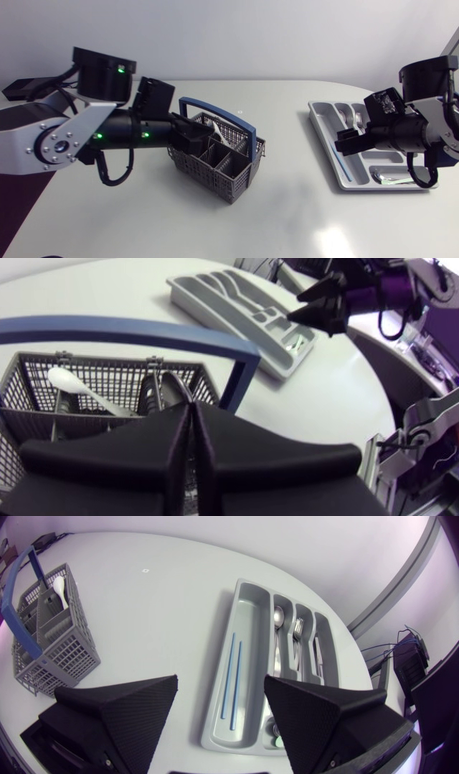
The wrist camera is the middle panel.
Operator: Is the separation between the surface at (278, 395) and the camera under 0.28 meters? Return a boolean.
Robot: False
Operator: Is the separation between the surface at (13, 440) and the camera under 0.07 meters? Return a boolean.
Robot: False
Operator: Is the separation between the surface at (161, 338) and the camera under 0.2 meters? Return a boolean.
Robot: True
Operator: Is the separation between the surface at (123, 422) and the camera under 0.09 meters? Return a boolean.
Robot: False
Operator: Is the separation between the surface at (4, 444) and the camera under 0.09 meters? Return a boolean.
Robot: False
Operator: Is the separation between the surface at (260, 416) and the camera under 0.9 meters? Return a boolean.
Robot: True
